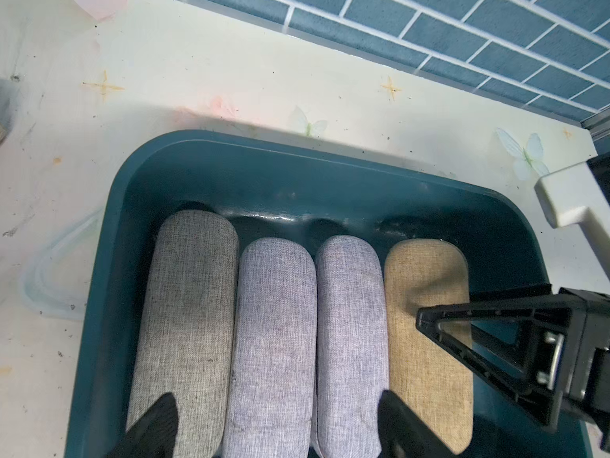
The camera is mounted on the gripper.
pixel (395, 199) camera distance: 25.1cm
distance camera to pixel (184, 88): 24.8cm
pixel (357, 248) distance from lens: 22.3cm
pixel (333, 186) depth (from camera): 22.4cm
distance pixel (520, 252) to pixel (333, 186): 18.8cm
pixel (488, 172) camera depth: 39.5cm
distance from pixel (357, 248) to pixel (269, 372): 11.2cm
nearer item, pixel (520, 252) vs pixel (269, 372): pixel (269, 372)
